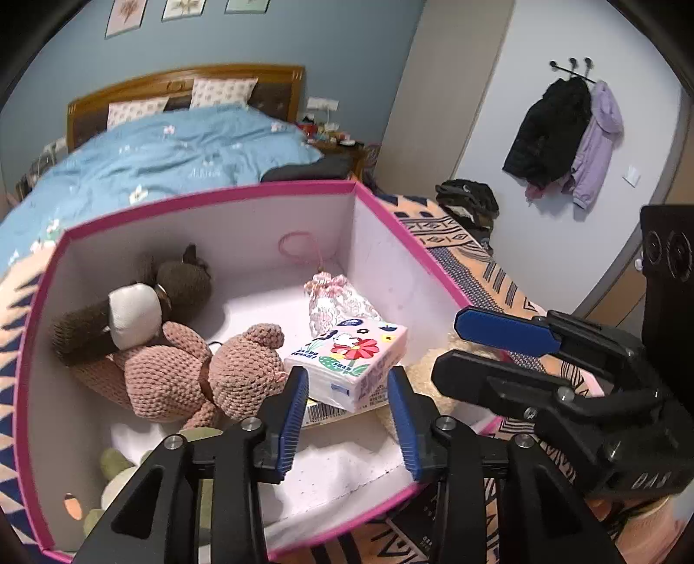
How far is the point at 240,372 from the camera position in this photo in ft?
0.470

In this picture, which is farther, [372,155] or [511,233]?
[372,155]

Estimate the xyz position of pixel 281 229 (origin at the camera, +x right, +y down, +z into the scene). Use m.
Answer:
(-0.067, -0.076, 0.250)

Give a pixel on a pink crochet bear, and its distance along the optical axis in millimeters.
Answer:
(194, 373), 152 millimeters

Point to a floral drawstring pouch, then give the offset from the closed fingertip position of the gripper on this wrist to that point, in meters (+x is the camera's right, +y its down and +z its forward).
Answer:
(338, 304), offset (-0.009, -0.037, 0.108)

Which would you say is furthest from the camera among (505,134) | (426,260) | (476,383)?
(505,134)

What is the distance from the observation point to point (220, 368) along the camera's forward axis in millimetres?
144

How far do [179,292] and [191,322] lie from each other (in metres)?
0.045

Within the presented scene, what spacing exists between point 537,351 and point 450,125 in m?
1.906

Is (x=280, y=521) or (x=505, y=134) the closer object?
(x=280, y=521)

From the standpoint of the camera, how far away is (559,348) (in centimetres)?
10.5

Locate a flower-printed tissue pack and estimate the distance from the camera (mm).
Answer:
(351, 360), 148 mm

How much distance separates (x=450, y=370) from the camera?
0.298 ft

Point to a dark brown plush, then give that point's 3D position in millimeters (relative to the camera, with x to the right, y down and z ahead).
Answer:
(173, 282), at (-141, -19, 181)

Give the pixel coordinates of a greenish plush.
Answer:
(112, 469)

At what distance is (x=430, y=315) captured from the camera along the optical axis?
0.654ft

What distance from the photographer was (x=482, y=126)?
1227mm

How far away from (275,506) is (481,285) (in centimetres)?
38.1

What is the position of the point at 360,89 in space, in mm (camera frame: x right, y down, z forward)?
(94, -1731, 1610)

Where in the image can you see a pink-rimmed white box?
(207, 198)

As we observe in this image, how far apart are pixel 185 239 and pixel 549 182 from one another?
140.6 cm

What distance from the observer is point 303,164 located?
664 mm

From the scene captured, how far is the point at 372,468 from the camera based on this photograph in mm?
178
